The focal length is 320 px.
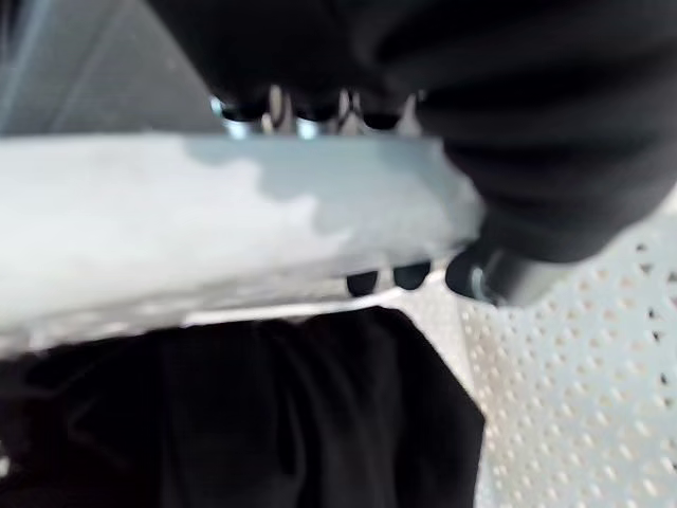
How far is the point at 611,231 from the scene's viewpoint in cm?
6.1

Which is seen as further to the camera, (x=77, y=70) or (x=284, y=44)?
(x=77, y=70)

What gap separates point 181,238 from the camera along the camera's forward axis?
2.37 inches

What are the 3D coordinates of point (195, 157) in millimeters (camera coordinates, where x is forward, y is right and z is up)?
(60, -29, 20)

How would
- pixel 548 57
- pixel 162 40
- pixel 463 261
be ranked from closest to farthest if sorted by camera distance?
1. pixel 548 57
2. pixel 463 261
3. pixel 162 40

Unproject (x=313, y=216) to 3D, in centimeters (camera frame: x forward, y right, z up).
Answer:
(6.7, -0.7, 1.0)

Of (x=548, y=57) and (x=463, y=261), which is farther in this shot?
(x=463, y=261)

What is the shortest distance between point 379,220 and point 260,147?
0.029 m

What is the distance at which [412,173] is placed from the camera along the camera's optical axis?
0.241ft

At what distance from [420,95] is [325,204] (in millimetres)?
28

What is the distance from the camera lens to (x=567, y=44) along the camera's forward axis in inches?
1.62

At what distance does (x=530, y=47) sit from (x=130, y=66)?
0.230 metres

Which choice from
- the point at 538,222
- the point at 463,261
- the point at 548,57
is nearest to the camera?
the point at 548,57

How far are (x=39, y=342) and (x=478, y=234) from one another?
0.102m

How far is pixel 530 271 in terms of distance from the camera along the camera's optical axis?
0.075 meters

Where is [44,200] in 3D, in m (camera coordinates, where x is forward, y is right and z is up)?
(0.052, -0.050, 0.010)

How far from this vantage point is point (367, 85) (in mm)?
71

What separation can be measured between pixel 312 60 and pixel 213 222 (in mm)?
39

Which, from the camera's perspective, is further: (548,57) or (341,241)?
(341,241)

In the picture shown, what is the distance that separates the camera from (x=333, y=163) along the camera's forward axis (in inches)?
2.66

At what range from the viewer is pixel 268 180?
0.063m

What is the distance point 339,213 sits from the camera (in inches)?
2.69
